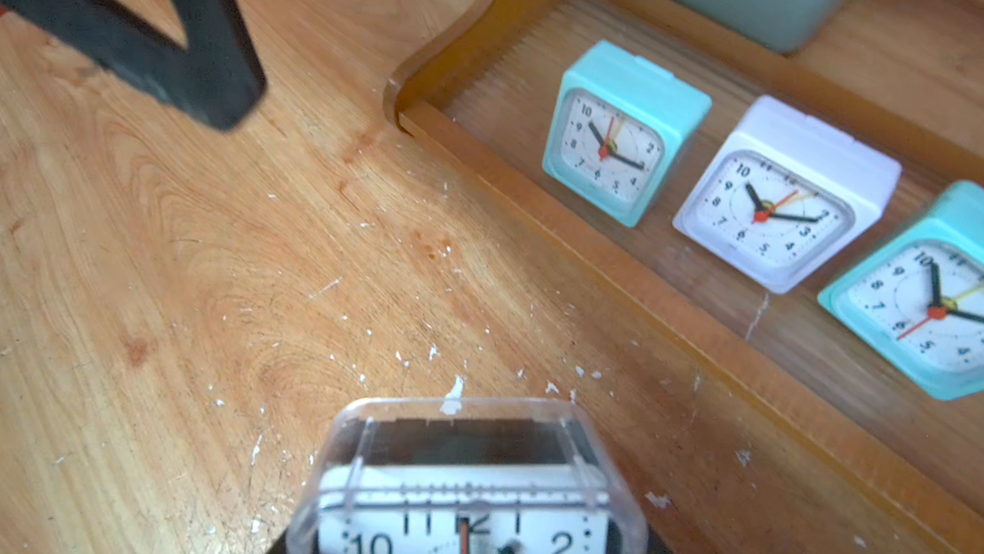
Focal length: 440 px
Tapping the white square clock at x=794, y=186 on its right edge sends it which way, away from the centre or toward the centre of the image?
toward the centre

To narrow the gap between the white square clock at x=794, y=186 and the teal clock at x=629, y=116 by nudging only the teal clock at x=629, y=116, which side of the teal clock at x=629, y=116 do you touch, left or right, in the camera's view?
left

